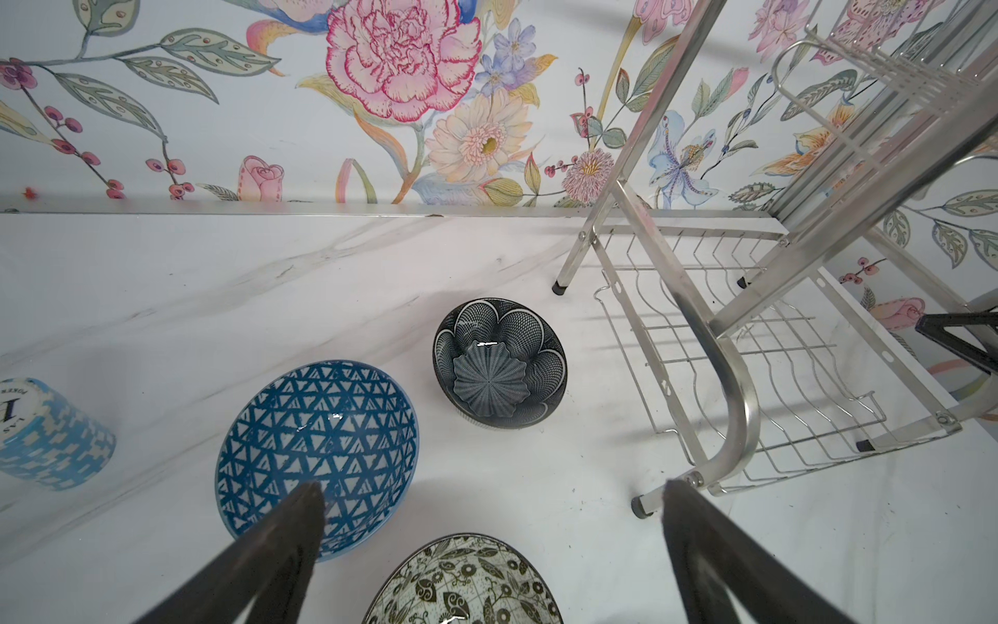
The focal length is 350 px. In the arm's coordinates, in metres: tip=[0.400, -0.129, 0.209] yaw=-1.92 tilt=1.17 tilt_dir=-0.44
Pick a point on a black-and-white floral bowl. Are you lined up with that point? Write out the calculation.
Black-and-white floral bowl: at (500, 367)
Where the gripper would land, going straight down: (436, 569)
Offset right in the image ≈ 0.050 m
Offset up in the image ≈ 0.150 m
Image right, in the arm's axes = (cos(yaw), sin(yaw)) = (cos(-1.92), sin(-1.92)) = (-0.342, -0.940)
Image up, in the arm's axes = (-sin(yaw), cos(yaw)) = (0.940, -0.342)
Move = offset right · image right + offset up · image up = 0.050 · (-0.342, -0.940) + 0.150 · (0.940, -0.342) = (0.124, -0.098) m
New position = tip + move = (0.400, -0.129) + (0.124, -0.098) = (0.524, -0.227) m
Distance to move = √(0.124² + (-0.098)²) = 0.158 m
Lined up (within 0.02 m)? 0.158 ≥ 0.02, so no
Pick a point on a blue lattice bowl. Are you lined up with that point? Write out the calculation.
Blue lattice bowl: at (327, 427)
Where the gripper would land, going straight down: (436, 569)
Offset right in the image ≈ -0.090 m
Offset up in the image ≈ 0.084 m
Image right, in the arm's axes = (cos(yaw), sin(yaw)) = (cos(-1.92), sin(-1.92)) = (-0.342, -0.940)
Image up, in the arm's axes = (-sin(yaw), cos(yaw)) = (0.940, -0.342)
Move = offset right · image right + offset up · image up = -0.090 · (-0.342, -0.940) + 0.084 · (0.940, -0.342) = (0.110, 0.056) m
New position = tip + move = (0.400, -0.129) + (0.110, 0.056) = (0.510, -0.073) m
Distance to move = √(0.110² + 0.056²) = 0.123 m
Lined up (within 0.02 m)? 0.123 ≥ 0.02, so no
